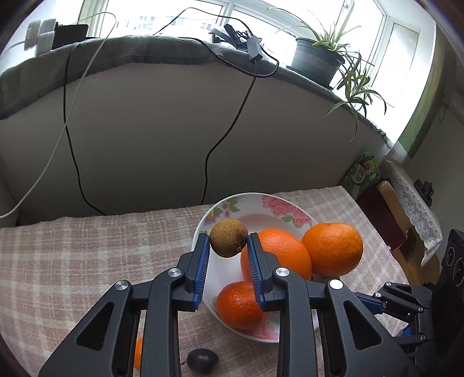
For my lab report, what is the width of the brown kiwi? Give it in m.
=> about 0.027 m
Which is nearest the camera out of the potted plant and the floral plate?
=> the floral plate
From this vantage point, how far off is the brown kiwi? Give it in m.
=> about 0.115 m
